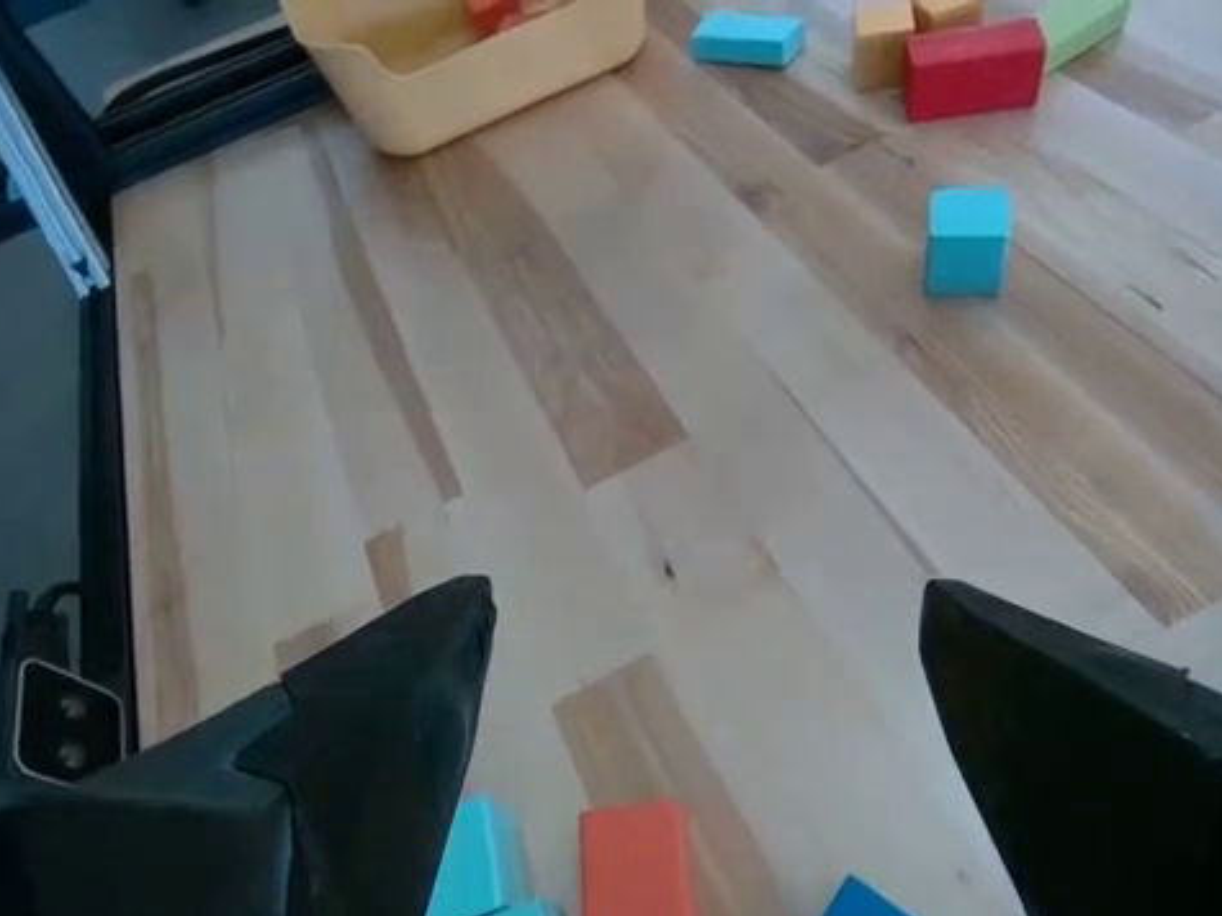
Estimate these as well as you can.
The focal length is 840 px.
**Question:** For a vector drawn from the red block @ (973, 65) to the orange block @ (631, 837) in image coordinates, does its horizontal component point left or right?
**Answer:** left

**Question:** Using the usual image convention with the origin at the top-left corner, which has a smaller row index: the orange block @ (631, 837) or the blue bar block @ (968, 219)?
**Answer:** the blue bar block

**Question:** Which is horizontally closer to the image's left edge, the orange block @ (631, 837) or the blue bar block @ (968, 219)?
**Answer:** the orange block

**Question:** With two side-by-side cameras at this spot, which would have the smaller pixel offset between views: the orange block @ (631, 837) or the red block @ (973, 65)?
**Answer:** the red block

